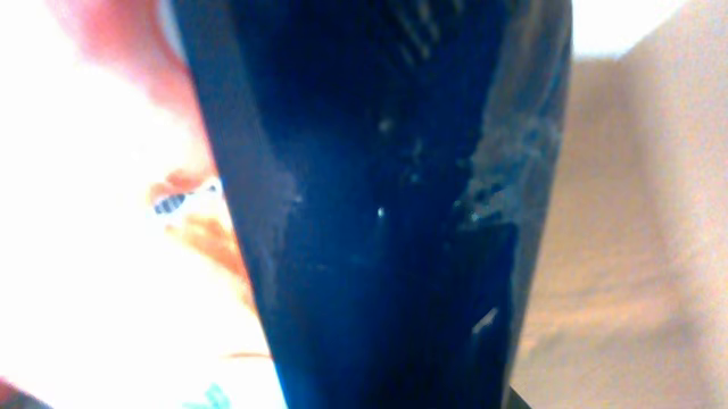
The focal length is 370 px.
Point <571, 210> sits 37.0 cm from the camera.
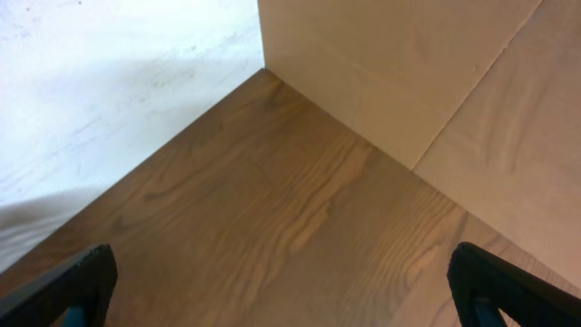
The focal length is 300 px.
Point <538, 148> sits 36.2 cm from the camera.
